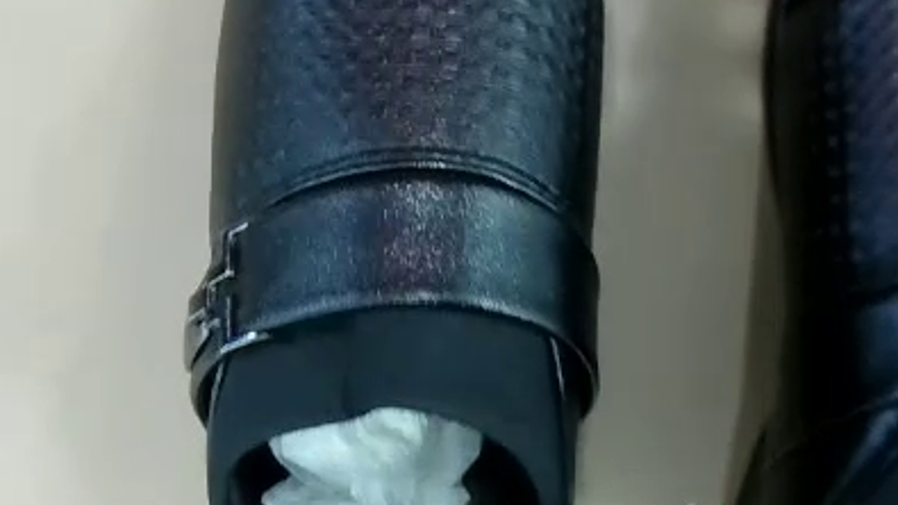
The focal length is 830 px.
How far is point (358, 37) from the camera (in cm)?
13.9
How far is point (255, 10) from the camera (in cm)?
14.9
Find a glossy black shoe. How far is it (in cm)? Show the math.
Location: (414, 39)
Endpoints: (208, 279), (597, 286)
Size in pixels = √((597 - 208)² + (286 - 279)²) = 389 px
Actual size ≈ 6.8 cm
Depth = focal length × actual size / size in pixels = 830 × 6.8 / 389 = 14.5 cm
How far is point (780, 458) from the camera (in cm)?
16.6
